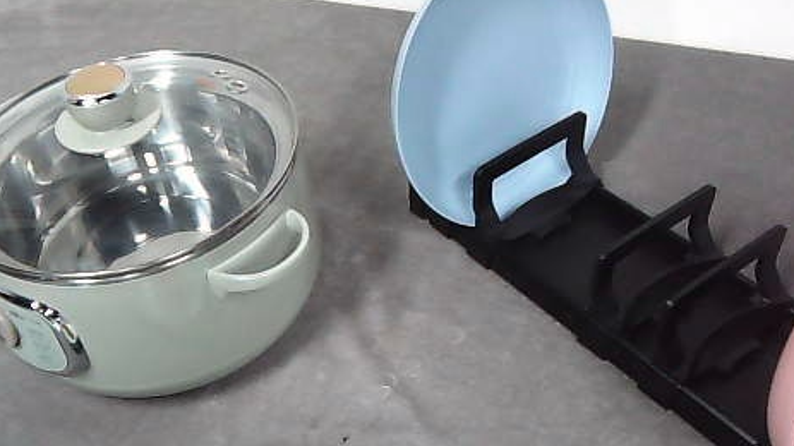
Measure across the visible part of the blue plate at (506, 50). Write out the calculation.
Real size: about 18.7 cm
Edge pixels: (396, 142), (603, 3)
Size in the image = sqrt((603 - 396)^2 + (142 - 3)^2) = 249 px
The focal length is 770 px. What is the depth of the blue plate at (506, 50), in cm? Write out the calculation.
Depth = focal length * real size / size in the image = 770 * 18.7 / 249 = 57.8 cm
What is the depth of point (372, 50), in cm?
81.5
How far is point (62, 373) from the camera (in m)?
0.517
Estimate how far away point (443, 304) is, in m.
0.583
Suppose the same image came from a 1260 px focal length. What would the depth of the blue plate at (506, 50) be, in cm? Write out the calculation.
Depth = focal length * real size / size in the image = 1260 * 18.7 / 249 = 94.6 cm
